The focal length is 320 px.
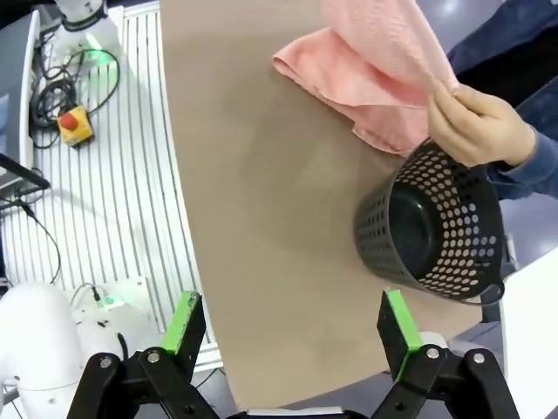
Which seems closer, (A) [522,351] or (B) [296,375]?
(B) [296,375]

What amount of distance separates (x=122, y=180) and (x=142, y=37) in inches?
17.56

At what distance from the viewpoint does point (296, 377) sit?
54.6 centimetres

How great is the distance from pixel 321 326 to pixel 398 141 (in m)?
0.430

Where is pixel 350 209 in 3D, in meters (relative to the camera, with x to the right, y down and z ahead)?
(0.141, -0.013, 0.618)

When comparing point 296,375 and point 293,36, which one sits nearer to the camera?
point 296,375

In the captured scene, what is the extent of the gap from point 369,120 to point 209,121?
344 mm

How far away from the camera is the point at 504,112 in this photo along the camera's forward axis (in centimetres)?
29.9

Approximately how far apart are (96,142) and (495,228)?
0.905 metres

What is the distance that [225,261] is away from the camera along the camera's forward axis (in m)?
0.562

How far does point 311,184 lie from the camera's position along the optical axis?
612 millimetres

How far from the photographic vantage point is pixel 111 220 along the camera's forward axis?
671mm

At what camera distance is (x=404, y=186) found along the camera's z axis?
2.012ft

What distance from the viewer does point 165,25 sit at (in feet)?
2.040

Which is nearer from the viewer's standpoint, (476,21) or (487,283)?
(487,283)

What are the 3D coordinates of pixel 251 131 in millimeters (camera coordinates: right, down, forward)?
(-57, -167, 611)

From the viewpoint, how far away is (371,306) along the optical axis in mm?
592

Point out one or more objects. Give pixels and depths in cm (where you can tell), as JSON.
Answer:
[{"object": "basket", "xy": [436, 231], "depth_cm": 61.8}, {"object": "towel", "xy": [375, 78]}]
